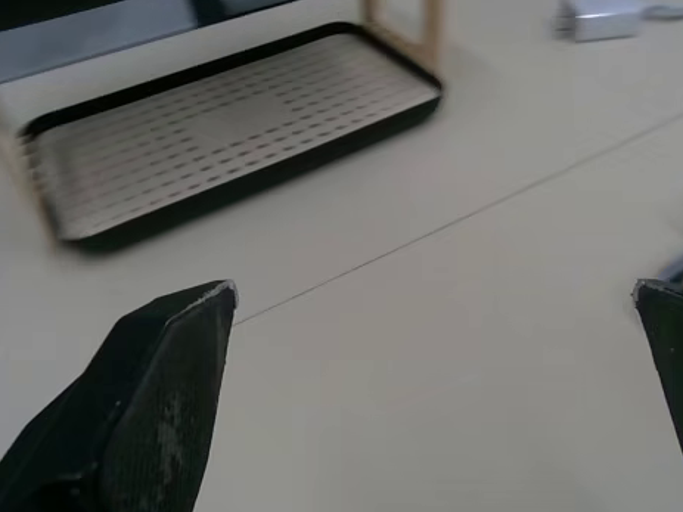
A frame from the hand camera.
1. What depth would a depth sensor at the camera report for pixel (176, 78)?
Looks like 50.3cm.
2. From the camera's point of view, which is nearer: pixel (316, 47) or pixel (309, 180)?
It looks like pixel (309, 180) is nearer.
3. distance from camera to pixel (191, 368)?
Roughly 8.1cm.
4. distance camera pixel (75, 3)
Roughly 29.3cm.
